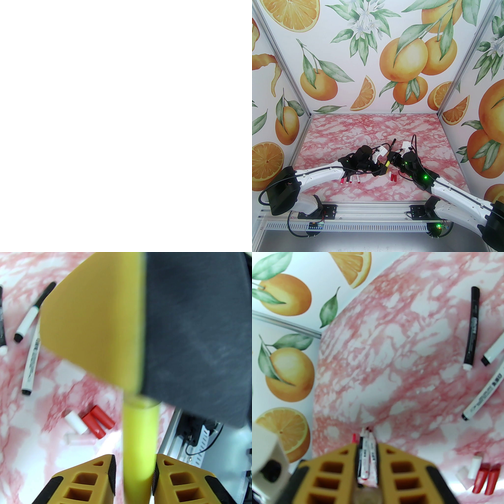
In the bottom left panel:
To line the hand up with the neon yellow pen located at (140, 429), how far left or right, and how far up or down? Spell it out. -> Right by one centimetre, up by three centimetres
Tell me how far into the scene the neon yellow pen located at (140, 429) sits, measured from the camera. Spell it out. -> Seven centimetres
